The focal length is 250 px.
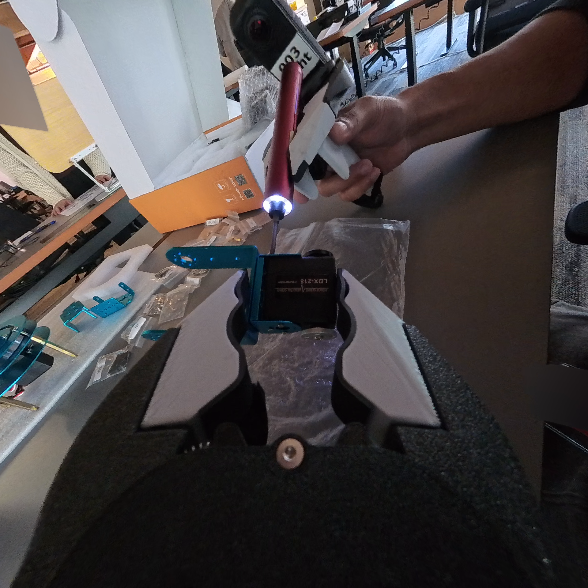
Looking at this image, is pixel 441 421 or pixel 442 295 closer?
pixel 441 421

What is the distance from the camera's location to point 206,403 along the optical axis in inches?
2.55

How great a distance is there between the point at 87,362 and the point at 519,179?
549 millimetres

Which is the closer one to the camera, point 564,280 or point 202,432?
point 202,432

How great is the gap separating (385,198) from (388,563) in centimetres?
33.2

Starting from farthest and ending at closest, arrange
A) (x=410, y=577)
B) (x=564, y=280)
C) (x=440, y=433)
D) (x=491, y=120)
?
(x=564, y=280) > (x=491, y=120) > (x=440, y=433) > (x=410, y=577)

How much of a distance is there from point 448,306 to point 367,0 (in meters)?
4.194

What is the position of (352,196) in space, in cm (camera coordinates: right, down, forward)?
(6.5, -10.9, 27.4)

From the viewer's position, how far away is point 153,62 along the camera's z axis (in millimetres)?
476

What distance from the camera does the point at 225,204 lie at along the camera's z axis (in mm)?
437

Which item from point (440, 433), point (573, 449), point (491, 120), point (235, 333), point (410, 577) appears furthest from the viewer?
point (491, 120)

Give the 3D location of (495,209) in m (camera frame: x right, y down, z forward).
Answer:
(0.191, -0.080, 0.233)

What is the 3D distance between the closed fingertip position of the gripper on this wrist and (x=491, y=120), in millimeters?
324

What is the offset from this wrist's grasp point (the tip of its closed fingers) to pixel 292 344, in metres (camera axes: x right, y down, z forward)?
(-0.001, 0.061, 0.074)

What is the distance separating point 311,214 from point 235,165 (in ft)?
0.466

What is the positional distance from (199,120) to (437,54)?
386.6 cm

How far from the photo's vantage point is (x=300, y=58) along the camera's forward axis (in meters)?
0.233

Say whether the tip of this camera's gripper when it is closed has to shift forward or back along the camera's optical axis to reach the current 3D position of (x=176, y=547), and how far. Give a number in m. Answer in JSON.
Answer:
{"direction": "back", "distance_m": 0.113}

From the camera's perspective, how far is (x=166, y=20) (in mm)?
482

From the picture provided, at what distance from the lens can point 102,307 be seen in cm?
37.4

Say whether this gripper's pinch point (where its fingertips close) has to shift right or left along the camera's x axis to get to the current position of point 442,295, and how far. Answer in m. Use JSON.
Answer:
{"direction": "right", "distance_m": 0.121}

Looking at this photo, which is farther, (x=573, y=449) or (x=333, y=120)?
(x=573, y=449)

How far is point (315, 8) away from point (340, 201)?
21.671ft

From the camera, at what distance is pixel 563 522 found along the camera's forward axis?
0.190 m

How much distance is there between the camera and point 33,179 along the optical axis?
1291 millimetres

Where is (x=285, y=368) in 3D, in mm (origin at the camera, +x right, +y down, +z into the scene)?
(-7, 64, 213)

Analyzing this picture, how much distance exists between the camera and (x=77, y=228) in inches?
39.04
